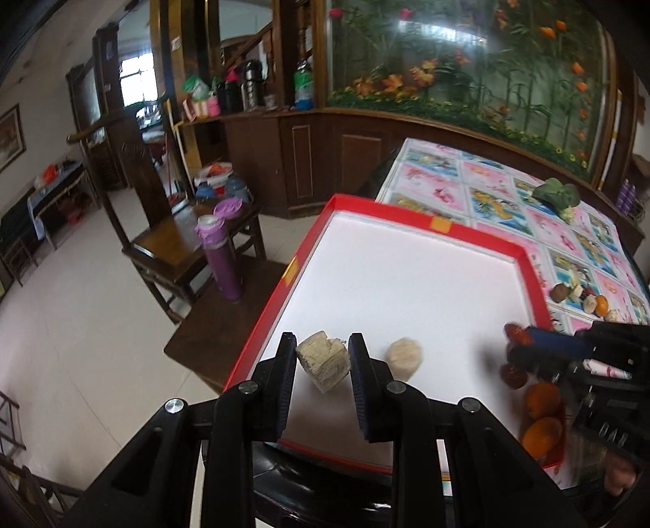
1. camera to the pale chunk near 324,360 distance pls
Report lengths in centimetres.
about 10.6 centimetres
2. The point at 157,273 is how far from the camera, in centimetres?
about 65.1 centimetres
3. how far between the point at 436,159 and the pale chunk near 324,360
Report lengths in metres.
about 0.596 metres
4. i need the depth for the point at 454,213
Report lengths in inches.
about 13.7 inches
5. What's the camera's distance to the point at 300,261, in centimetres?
about 22.5 centimetres
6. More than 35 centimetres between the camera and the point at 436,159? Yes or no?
yes
